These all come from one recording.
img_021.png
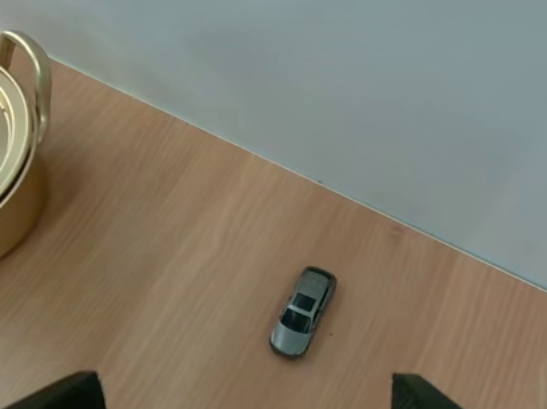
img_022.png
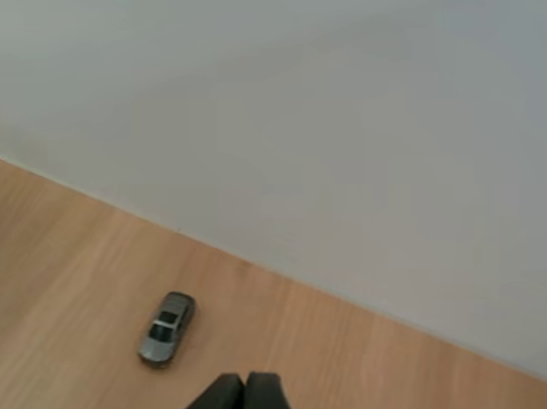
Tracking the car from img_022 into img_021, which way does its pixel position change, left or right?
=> right
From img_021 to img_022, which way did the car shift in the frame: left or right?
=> left
